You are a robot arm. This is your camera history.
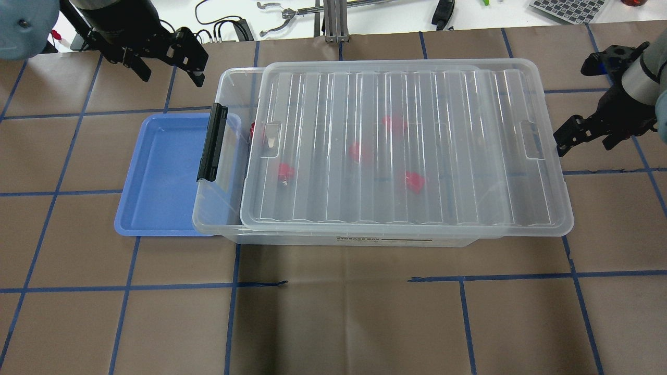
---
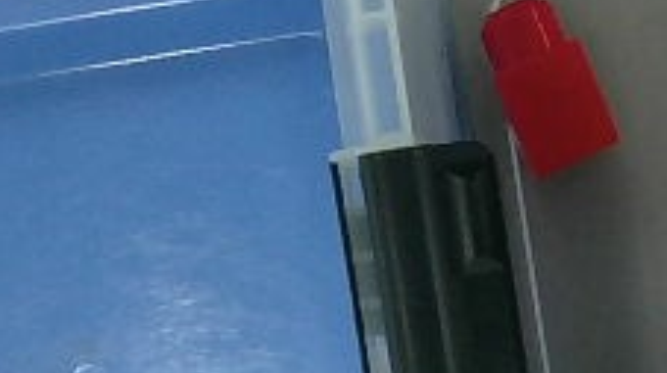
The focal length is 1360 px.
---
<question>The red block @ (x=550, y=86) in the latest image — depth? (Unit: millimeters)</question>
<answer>450</answer>
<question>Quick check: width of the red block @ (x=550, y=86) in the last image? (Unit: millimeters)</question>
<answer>32</answer>
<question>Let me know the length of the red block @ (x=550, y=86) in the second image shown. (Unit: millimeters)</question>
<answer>59</answer>
